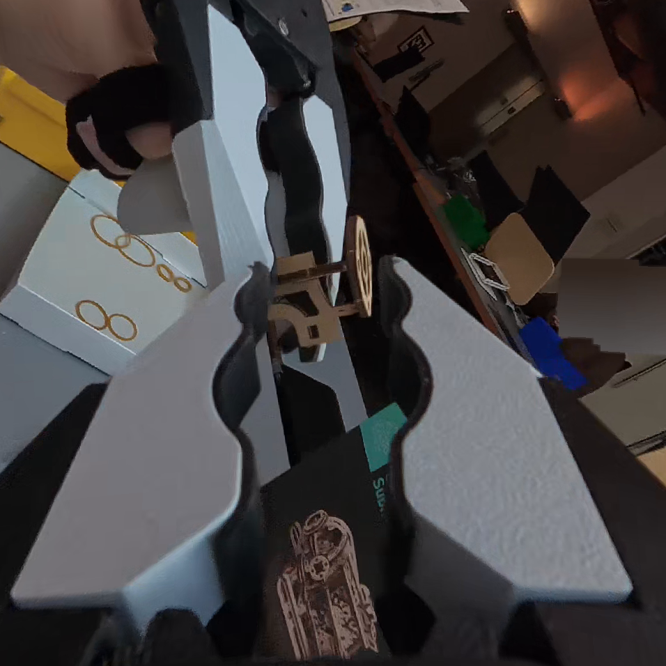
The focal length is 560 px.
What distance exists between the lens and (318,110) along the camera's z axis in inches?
8.29

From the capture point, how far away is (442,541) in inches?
2.73

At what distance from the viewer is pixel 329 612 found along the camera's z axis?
37.7cm

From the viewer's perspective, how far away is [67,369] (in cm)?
40.9

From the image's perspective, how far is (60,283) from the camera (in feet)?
1.473

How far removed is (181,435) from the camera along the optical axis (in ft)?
0.276

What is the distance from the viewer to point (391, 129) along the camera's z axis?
2612mm

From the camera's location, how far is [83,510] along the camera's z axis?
0.239ft

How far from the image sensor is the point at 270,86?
0.686 feet
